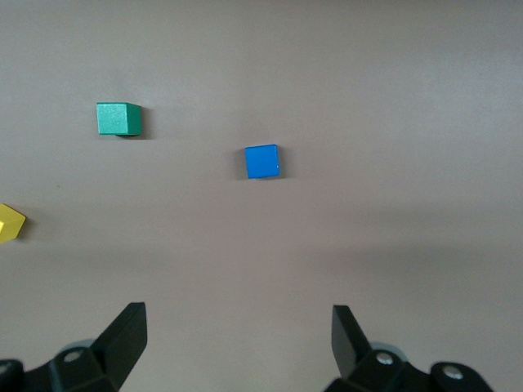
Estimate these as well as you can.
how much distance between gripper fingers and the block at (118, 118)
Reply in plain English.
Around 43.7 cm to the block at (118, 118).
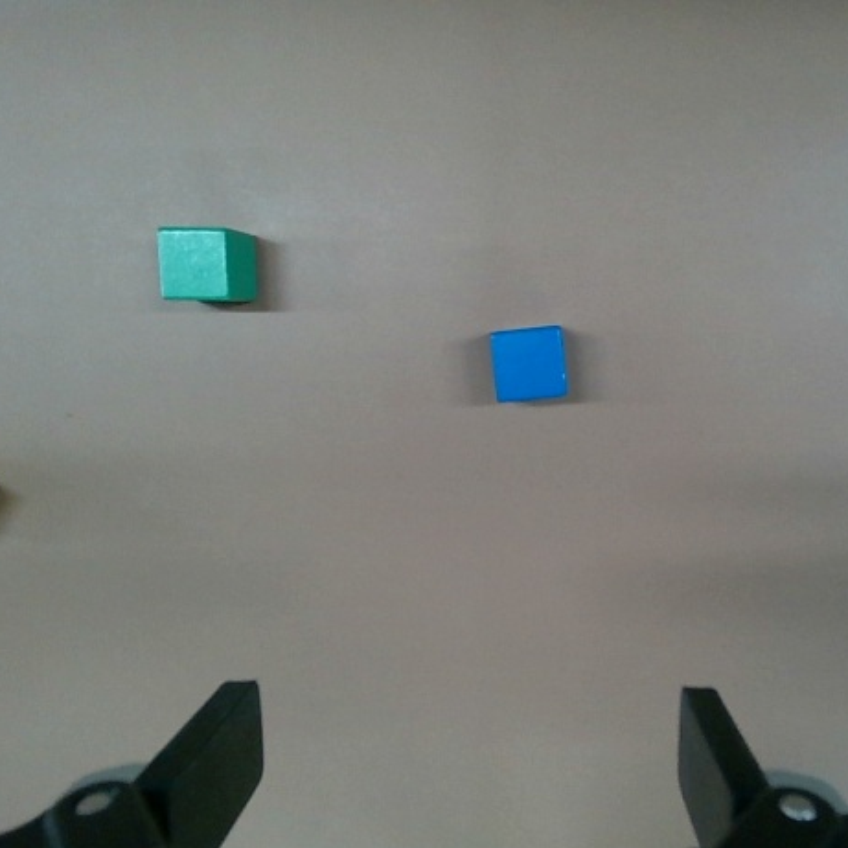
how much distance between gripper fingers and the block at (208, 262)
Reply in plain English.
Around 43.6 cm to the block at (208, 262).
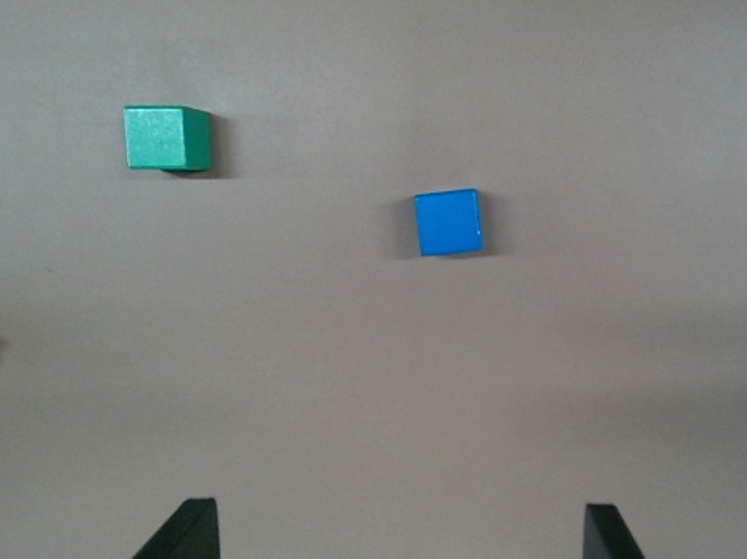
how much distance between gripper fingers and the blue block at (450, 212)
Reply in plain English.
Around 35.7 cm to the blue block at (450, 212).
